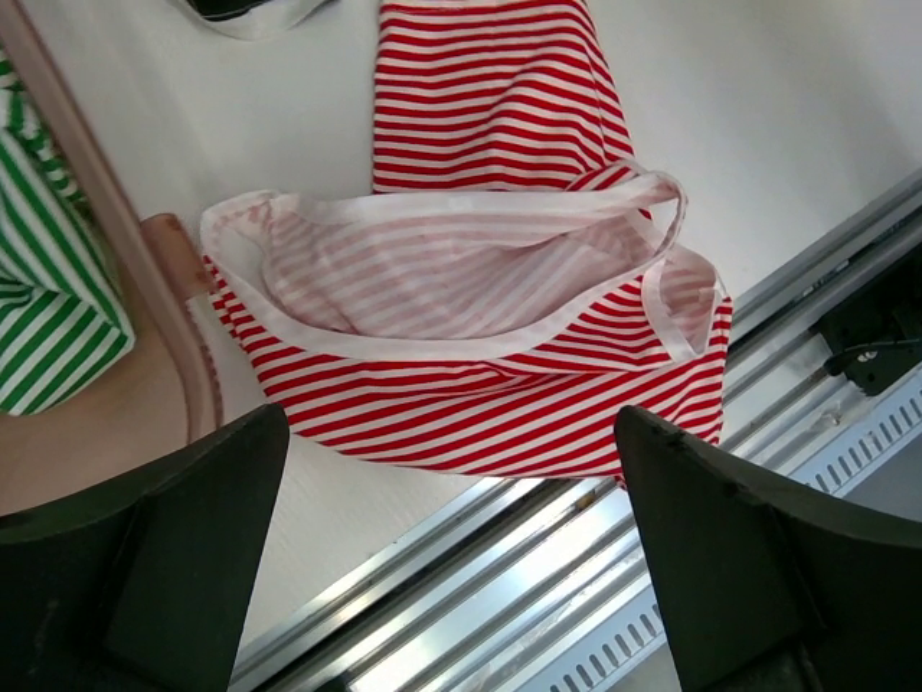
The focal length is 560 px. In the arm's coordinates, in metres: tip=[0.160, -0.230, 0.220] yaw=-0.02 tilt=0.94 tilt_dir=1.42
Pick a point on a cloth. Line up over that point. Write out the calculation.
Cloth: at (463, 330)
Going straight down, the gripper lands at: (403, 404)
Offset right in the picture ≈ 0.029 m
Offset up in the picture ≈ 0.040 m
Picture right, in the arm's axes = (cos(yaw), sin(yaw)) = (cos(-0.02), sin(-0.02)) = (1.000, -0.020)
Picture up, in the arm's axes = (-sin(yaw), cos(yaw)) = (0.020, 1.000)
Move = offset right × picture right + offset up × picture up = 0.029 × (1.000, -0.020) + 0.040 × (0.020, 1.000) = (0.030, 0.039) m
New position = tip + move = (0.160, -0.230) + (0.030, 0.039) = (0.190, -0.191) m
Distance to move = √(0.030² + 0.039²) = 0.049 m
Lined up already (within 0.02 m)? 0.049 ≥ 0.02, so no
